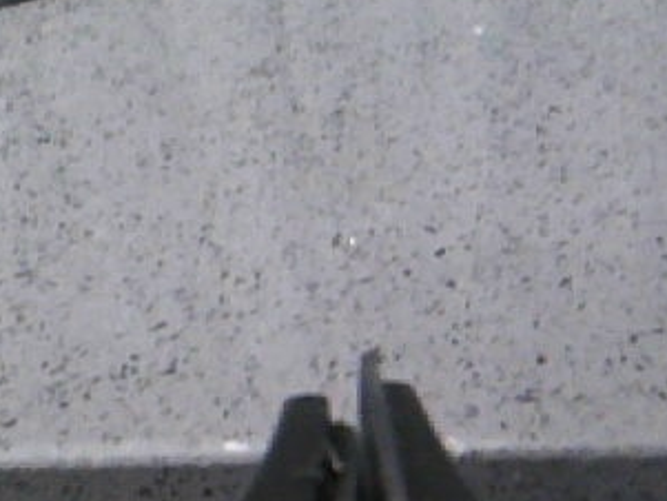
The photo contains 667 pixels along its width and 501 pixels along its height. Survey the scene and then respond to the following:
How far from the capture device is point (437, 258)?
0.236 m

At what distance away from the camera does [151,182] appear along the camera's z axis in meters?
0.271

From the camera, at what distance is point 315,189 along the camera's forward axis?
0.262 meters

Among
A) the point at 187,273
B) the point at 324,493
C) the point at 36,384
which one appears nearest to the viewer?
the point at 324,493

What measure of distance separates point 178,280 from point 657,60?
0.149 metres

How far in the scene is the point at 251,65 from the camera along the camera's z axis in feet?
1.042

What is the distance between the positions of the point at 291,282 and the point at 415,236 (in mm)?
31

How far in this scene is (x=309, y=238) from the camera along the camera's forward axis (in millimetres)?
247

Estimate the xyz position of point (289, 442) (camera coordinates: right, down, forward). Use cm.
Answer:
(-0.4, 1.7, 10.1)

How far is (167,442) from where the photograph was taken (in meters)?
0.201

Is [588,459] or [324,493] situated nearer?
[324,493]

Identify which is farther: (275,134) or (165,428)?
(275,134)

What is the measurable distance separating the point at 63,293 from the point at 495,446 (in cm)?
10.1

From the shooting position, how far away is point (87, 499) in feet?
0.670

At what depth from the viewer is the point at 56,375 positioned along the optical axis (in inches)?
8.57

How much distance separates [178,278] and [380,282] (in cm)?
4.4

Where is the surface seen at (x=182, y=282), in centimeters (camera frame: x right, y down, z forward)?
(-3.3, 0.7, 23.7)

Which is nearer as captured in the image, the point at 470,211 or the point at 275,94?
the point at 470,211

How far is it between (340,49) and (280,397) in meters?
0.145

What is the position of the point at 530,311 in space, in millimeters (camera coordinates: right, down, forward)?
(39, 12, 220)

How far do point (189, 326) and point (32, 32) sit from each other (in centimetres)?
16.6

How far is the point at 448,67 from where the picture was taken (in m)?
0.306

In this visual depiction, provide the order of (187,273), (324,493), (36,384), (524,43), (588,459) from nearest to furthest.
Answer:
(324,493), (588,459), (36,384), (187,273), (524,43)
